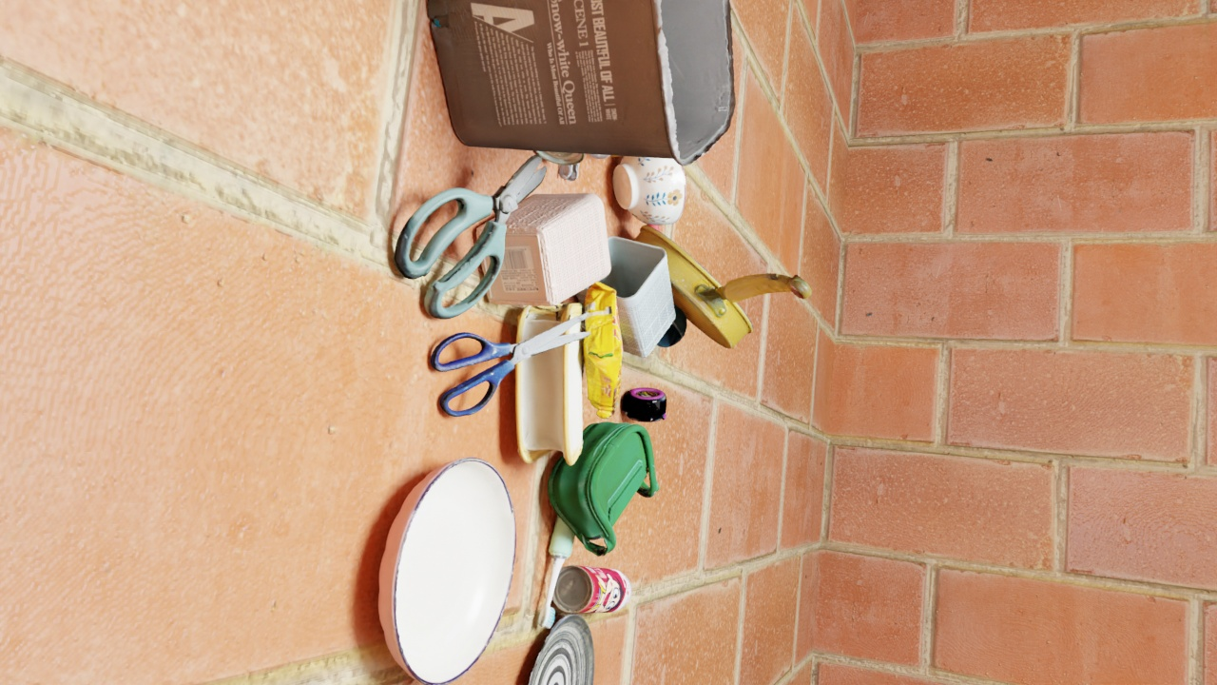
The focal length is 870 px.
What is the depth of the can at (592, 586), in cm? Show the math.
Opposite edges: (554, 590), (631, 590)
Real span: about 9.2 cm
Span in the image = 631 - 554 = 77 px
Depth = focal length * real span / span in the image = 870 * 9.2 / 77 = 103.9 cm
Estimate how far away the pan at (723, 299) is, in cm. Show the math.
Opposite edges: (635, 239), (809, 296)
Real span: about 22.2 cm
Span in the image = sqrt((809 - 635)^2 + (296 - 239)^2) = 183 px
Depth = focal length * real span / span in the image = 870 * 22.2 / 183 = 105.5 cm
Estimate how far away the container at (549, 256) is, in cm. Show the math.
Opposite edges: (500, 270), (611, 270)
Real span: about 10.8 cm
Span in the image = 611 - 500 = 111 px
Depth = focal length * real span / span in the image = 870 * 10.8 / 111 = 84.6 cm
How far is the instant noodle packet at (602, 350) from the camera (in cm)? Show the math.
Opposite edges: (602, 283), (602, 418)
Real span: about 15.1 cm
Span in the image = 418 - 283 = 135 px
Depth = focal length * real span / span in the image = 870 * 15.1 / 135 = 97.3 cm
